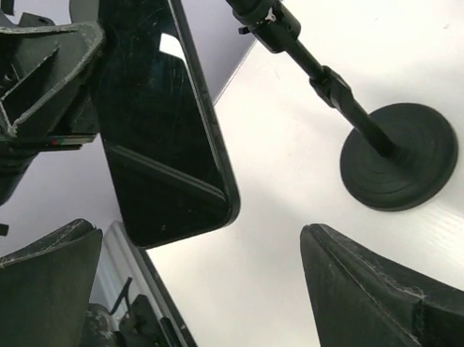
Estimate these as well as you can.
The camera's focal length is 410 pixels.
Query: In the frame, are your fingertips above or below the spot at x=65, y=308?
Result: above
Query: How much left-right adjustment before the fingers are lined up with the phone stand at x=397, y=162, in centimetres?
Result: right: 18.3
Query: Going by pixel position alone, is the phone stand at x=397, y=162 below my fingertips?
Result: no
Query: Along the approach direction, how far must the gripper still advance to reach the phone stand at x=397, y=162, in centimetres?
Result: 17.4
